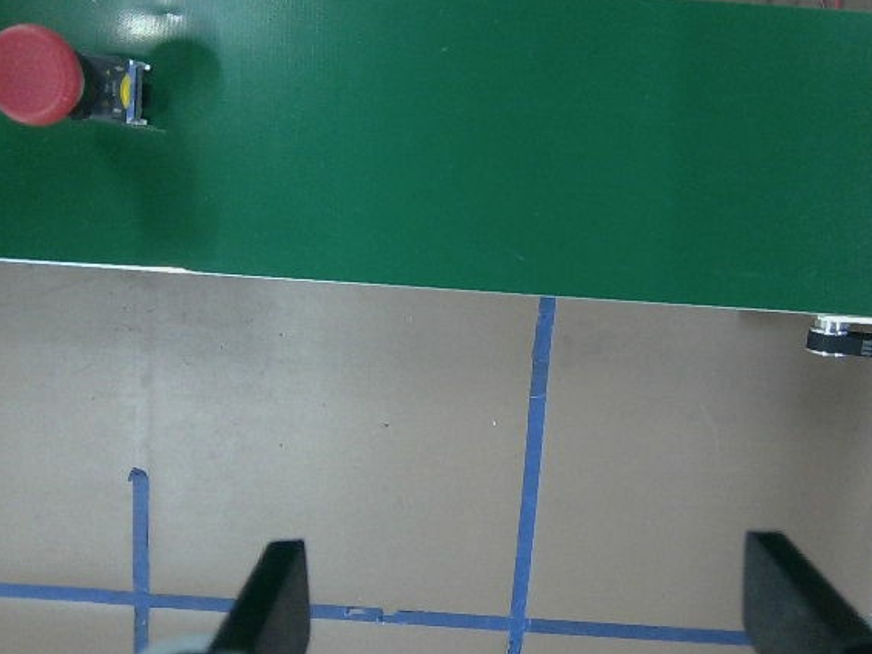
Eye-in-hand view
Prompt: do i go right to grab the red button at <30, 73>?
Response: no

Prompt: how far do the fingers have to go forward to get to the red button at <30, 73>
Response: Approx. 0.135 m.

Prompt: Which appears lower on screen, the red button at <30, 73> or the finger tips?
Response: The finger tips.

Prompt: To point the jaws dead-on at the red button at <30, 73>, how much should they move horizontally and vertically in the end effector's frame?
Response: Left by 0.187 m, up by 0.132 m.

